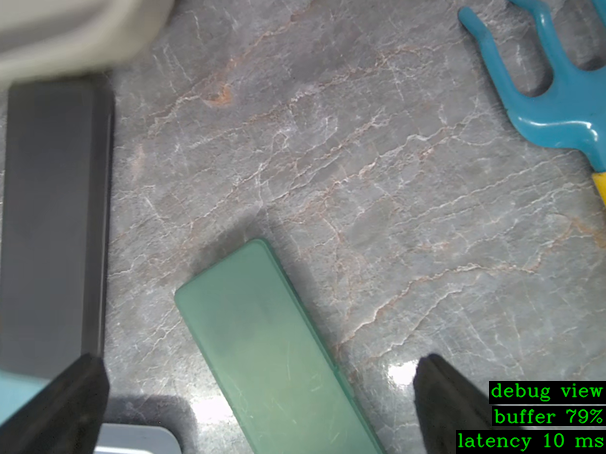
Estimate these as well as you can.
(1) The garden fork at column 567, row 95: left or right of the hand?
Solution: Right
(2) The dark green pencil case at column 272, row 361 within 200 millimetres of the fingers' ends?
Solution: Yes
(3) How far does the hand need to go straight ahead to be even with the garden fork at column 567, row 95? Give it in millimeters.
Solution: 133 millimetres
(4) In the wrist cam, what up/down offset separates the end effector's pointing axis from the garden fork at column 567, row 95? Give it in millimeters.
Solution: Up by 48 millimetres
